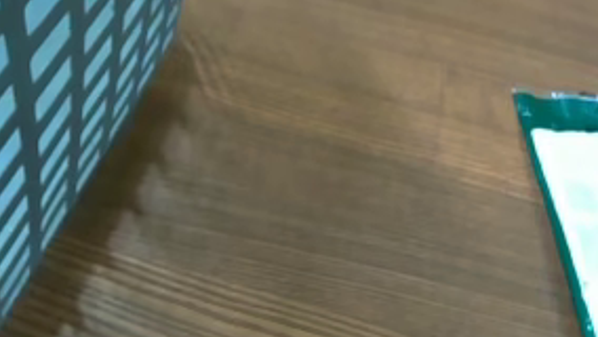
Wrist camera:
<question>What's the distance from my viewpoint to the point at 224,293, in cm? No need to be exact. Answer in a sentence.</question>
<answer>The estimated depth of the point at 224,293 from the camera is 39cm.</answer>
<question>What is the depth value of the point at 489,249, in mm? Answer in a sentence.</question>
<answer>In this image, the depth of the point at 489,249 is roughly 438mm.</answer>
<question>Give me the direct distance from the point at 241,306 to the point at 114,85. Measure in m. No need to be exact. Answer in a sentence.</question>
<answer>The actual distance between the point at 241,306 and the point at 114,85 is close to 0.14m.</answer>
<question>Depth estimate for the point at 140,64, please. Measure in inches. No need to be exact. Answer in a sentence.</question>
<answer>The point at 140,64 sits 14in from the camera.</answer>
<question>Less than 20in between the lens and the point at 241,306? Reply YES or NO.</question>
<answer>YES.</answer>
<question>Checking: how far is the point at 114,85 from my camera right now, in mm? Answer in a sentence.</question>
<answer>The point at 114,85 appears at a camera distance of 334mm.</answer>
